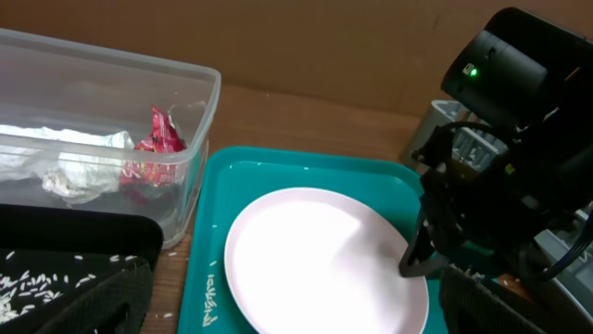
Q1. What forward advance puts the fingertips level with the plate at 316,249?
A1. Around 16.3 cm

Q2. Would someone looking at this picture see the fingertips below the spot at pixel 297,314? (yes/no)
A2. No

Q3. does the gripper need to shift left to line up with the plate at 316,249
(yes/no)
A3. No

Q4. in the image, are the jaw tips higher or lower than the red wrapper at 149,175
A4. Lower

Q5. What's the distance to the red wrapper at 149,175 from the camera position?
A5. Around 22.7 cm

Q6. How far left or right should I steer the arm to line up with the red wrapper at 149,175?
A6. 11.1 cm left

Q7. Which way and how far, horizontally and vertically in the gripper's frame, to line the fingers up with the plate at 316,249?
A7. 1.9 cm right; 13.2 cm down

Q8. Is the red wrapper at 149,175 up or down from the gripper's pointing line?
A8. Down

